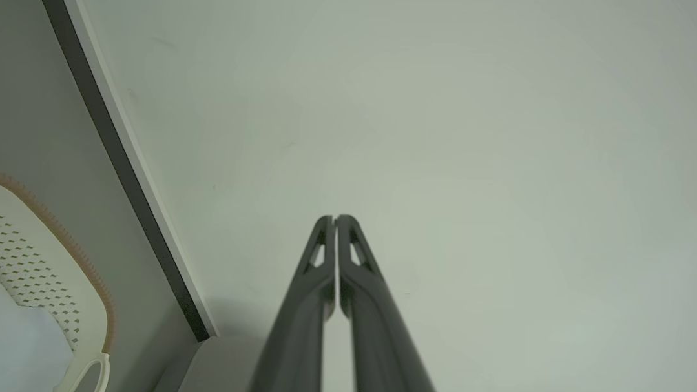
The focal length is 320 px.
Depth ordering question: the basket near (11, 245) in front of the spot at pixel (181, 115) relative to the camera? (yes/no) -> yes
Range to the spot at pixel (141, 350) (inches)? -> It's roughly 25.7 inches from the lens.
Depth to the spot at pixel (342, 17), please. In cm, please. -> Estimated at 50.6 centimetres.
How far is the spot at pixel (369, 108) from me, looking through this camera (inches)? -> I'd estimate 22.6 inches.
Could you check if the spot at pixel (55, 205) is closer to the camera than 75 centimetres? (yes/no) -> yes
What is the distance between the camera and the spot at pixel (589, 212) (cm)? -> It's roughly 66.8 centimetres from the lens.
